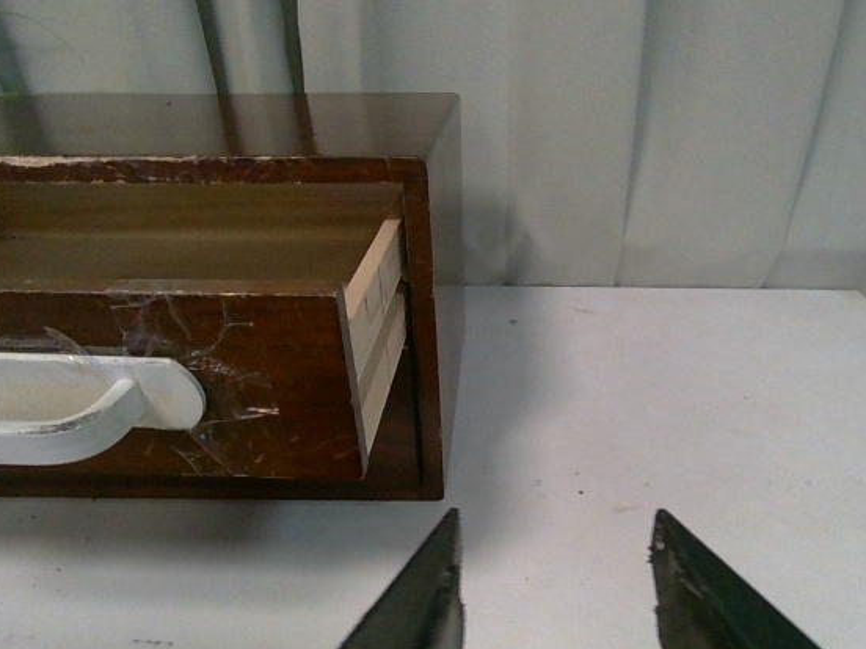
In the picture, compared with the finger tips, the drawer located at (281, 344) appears higher.
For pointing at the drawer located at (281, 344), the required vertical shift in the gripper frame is down.
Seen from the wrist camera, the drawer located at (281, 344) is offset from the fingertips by 7.7 cm to the left.
